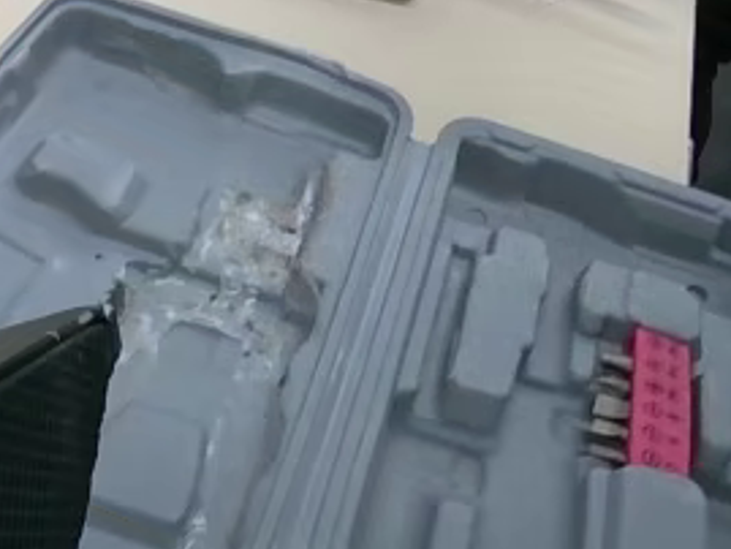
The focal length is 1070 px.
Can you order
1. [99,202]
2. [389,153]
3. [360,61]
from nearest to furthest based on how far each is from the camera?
1. [99,202]
2. [389,153]
3. [360,61]

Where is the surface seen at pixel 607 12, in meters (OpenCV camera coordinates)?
(0.100, -0.110, 0.445)

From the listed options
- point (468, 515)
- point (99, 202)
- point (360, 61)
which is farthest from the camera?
point (360, 61)

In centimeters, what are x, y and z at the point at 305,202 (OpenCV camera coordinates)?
(-1.8, -2.1, 31.8)

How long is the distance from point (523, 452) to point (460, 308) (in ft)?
0.15

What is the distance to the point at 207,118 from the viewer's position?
13.14 inches

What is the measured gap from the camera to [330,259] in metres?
0.30

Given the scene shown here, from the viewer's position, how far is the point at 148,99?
333mm

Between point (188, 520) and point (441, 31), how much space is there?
0.23 metres

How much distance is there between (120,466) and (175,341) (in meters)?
0.04

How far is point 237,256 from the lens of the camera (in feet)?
0.97

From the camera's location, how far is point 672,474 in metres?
0.26

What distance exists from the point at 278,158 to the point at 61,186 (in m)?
0.07

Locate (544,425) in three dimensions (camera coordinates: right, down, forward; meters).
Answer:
(0.045, 0.039, 0.276)

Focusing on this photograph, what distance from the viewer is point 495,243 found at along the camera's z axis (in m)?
0.31

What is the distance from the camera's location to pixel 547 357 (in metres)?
0.29

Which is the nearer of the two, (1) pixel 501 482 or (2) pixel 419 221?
(1) pixel 501 482

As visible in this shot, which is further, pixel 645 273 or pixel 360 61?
pixel 360 61

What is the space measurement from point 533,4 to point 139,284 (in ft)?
0.76

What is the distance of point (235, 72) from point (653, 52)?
187 mm

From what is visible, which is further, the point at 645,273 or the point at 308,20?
the point at 308,20

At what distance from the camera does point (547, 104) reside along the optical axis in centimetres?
39.3

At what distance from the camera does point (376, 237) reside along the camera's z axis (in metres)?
0.30
